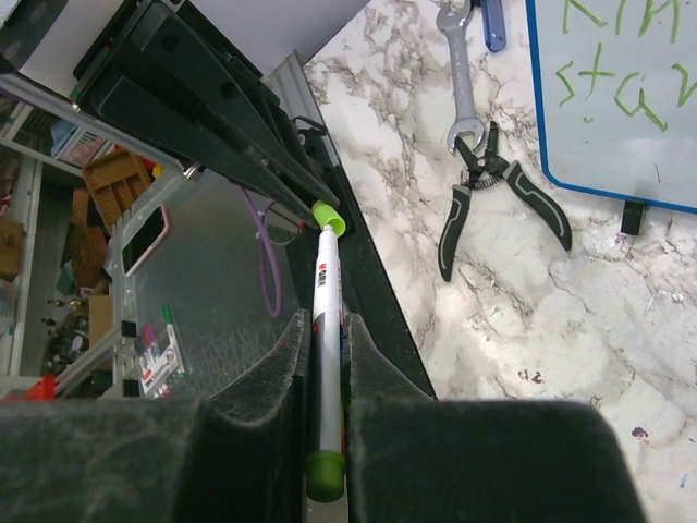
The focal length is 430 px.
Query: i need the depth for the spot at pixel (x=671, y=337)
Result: 31 centimetres
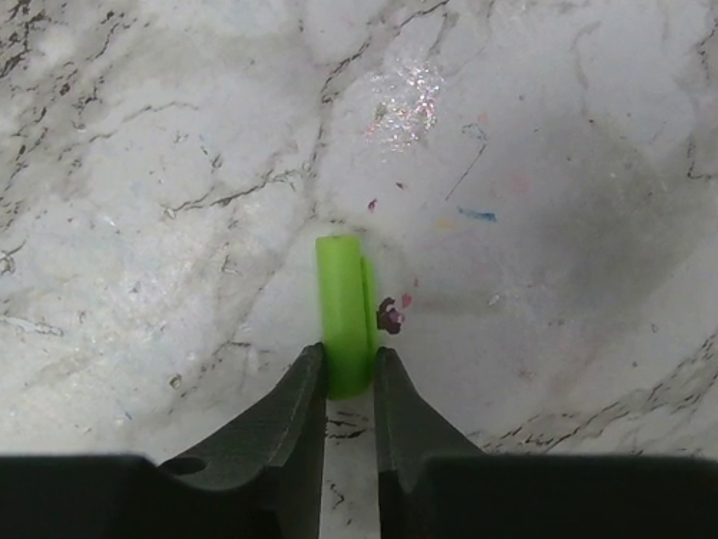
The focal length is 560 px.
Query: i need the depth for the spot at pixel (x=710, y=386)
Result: 15 centimetres
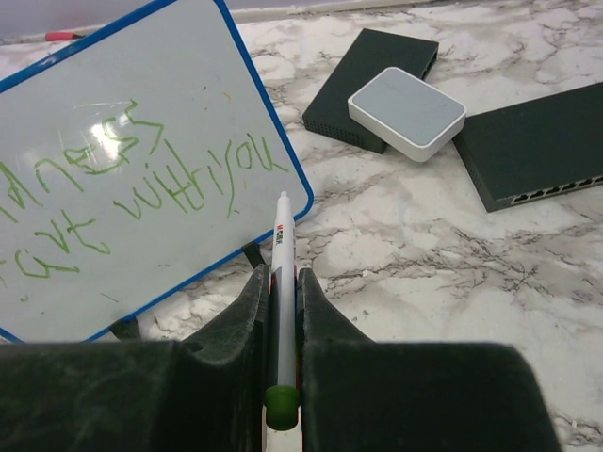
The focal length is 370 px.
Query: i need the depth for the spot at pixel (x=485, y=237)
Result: 34 centimetres
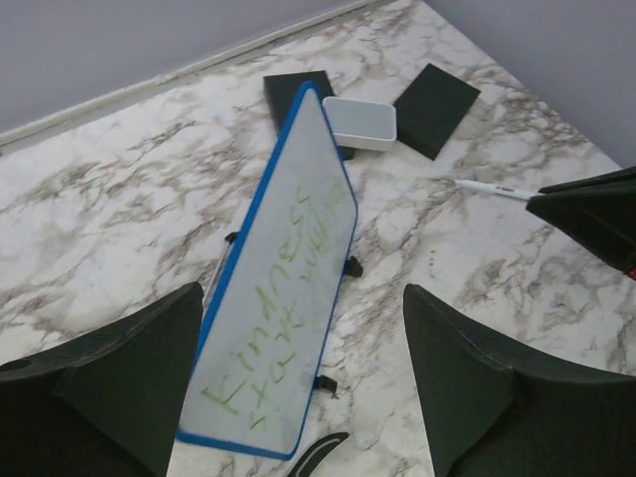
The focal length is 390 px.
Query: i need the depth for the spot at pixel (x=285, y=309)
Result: 34 centimetres
